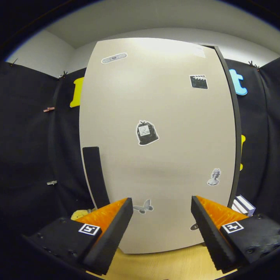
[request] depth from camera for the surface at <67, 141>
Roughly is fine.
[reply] 845 millimeters
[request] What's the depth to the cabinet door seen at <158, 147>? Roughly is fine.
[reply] 256 millimeters
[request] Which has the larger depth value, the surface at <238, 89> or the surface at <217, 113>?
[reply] The surface at <238, 89>
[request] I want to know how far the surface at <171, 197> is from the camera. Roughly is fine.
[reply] 255 millimeters
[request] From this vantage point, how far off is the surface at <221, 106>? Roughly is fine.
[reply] 228 millimeters
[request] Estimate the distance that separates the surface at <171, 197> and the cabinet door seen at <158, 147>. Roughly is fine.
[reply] 134 millimeters
